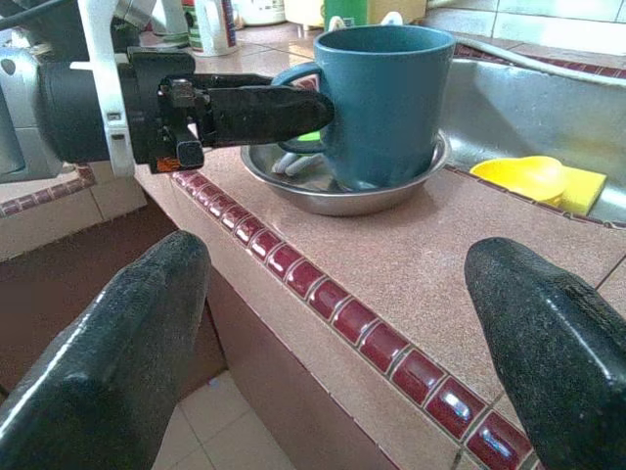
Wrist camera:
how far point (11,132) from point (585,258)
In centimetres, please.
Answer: About 29.2 centimetres apart.
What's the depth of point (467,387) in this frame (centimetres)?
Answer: Roughly 16.1 centimetres.
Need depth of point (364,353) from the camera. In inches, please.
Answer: 7.3 inches or so.
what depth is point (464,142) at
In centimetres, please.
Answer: I'd estimate 63.0 centimetres.
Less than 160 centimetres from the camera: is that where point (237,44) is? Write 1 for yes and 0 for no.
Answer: 1
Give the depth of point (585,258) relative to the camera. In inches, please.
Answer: Point (585,258) sits about 8.4 inches away.
